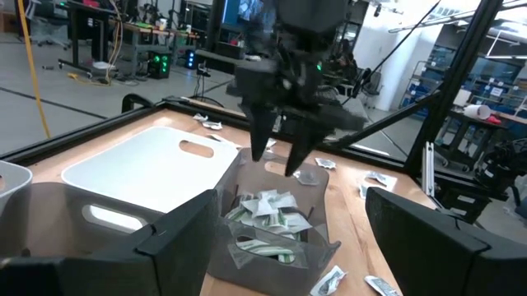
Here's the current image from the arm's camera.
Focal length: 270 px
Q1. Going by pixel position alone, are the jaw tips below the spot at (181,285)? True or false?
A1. False

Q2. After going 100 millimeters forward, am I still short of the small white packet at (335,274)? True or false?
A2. True

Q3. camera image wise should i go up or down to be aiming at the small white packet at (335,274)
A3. down

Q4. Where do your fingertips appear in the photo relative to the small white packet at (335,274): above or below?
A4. Above

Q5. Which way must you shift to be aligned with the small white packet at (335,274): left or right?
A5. right

